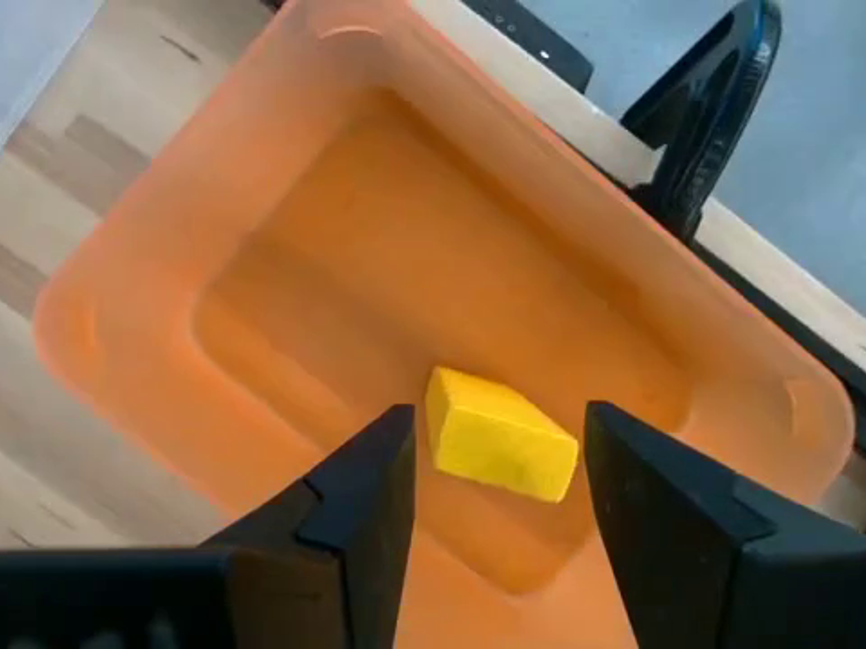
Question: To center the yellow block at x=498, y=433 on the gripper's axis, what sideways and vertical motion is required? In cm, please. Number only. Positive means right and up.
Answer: -0.1, -0.9

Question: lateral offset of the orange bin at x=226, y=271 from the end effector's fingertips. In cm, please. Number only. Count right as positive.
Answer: -9.3

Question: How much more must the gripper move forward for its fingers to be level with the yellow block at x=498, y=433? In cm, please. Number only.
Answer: 1.1

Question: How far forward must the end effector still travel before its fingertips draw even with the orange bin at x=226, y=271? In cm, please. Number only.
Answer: 11.0

